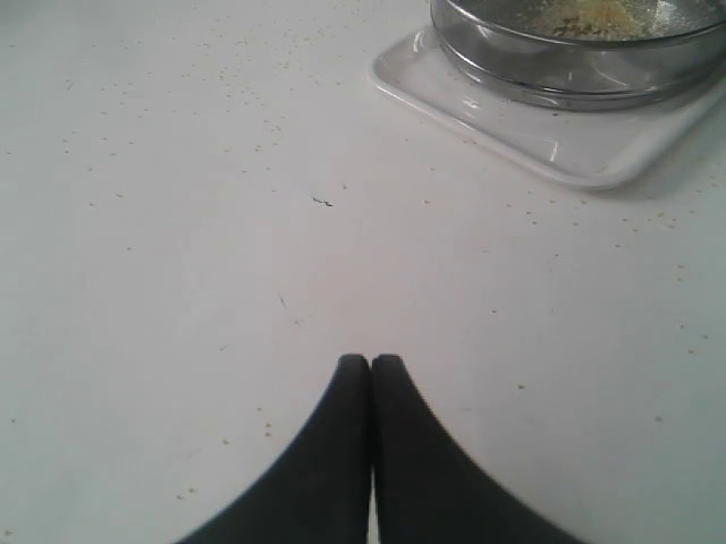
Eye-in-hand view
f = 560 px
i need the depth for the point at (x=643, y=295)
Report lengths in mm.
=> The depth is 245 millimeters.
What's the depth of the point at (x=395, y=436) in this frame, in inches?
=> It's 3.3 inches away.
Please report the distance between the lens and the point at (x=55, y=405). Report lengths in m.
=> 0.238 meters or so.
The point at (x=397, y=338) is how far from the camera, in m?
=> It's roughly 0.242 meters from the lens.
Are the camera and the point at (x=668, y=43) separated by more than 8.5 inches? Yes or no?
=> yes
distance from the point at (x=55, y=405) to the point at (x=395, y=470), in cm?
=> They're about 21.5 centimeters apart.
